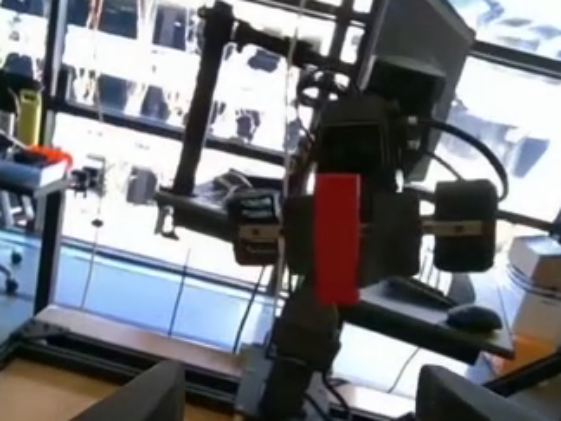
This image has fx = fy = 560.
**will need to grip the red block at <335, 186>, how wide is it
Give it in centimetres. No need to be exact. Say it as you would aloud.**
Three centimetres.

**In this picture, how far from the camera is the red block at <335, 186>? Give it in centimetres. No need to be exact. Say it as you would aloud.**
Thirty-three centimetres.

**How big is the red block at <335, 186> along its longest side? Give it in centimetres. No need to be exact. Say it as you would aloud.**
Eight centimetres.

